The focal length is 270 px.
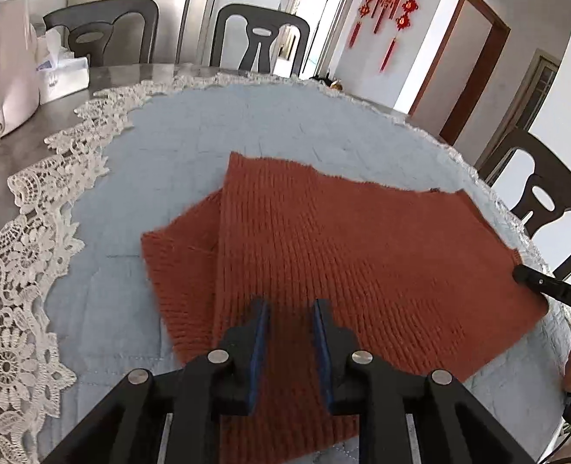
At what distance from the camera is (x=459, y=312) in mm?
154

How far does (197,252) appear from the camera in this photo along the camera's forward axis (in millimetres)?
139

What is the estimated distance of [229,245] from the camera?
14.3cm

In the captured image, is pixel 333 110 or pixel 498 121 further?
pixel 498 121

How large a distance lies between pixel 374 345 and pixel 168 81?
1.491 feet

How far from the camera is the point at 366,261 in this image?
0.163 m

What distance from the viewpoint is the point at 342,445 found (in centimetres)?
9.7

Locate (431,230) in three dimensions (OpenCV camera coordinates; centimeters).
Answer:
(13.4, -0.2, 21.8)

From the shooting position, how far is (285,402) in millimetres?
95

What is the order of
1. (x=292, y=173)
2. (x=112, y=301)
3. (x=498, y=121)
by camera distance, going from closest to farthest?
(x=112, y=301), (x=292, y=173), (x=498, y=121)

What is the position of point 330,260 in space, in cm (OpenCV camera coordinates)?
(2.7, 1.7, 15.4)

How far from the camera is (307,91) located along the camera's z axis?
1.526 feet

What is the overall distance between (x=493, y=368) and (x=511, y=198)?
1565 millimetres

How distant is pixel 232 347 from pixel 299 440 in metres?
0.050

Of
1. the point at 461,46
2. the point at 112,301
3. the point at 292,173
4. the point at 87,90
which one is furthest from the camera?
the point at 461,46

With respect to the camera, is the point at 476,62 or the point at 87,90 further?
the point at 476,62

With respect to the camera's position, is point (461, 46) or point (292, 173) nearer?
point (292, 173)

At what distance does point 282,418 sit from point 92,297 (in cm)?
11.4

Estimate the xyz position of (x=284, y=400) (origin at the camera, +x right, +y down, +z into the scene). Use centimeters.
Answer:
(-0.1, 7.0, 9.6)

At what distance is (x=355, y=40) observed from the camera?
2600 millimetres

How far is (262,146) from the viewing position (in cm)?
26.3

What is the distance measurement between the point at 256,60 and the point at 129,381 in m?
1.187

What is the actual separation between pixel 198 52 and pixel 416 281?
1.090 m
